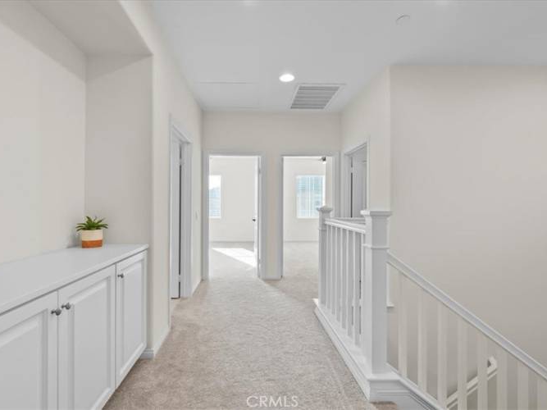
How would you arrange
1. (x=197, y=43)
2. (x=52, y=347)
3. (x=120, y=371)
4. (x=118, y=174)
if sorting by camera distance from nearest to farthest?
(x=52, y=347), (x=120, y=371), (x=118, y=174), (x=197, y=43)

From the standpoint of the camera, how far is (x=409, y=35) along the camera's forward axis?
8.98 feet

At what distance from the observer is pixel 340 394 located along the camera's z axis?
191 cm

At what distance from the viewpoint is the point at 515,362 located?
10.9ft

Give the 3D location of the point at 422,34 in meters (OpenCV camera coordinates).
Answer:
(1.28, -1.47, 2.74)

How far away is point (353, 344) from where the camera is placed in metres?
2.29

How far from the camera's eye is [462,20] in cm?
257

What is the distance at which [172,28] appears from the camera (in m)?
2.46

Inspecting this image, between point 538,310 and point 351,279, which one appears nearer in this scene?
point 351,279

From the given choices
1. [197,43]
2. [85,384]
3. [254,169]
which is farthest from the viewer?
[254,169]

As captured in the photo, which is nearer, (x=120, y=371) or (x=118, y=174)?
(x=120, y=371)

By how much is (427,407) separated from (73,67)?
3.13m

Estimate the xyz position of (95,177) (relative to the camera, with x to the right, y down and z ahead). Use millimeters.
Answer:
(-1317, -203, 2172)

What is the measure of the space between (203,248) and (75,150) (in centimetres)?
267

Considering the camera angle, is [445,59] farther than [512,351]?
Yes

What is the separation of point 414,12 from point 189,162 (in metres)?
2.64

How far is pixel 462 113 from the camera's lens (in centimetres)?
337

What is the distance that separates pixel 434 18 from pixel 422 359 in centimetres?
253

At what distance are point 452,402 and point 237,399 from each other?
2781mm

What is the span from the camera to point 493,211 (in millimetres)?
3382

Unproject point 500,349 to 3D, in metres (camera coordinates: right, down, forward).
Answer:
(1.52, 0.98, 2.18)

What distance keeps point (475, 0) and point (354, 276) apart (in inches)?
85.7

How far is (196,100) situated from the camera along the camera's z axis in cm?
408
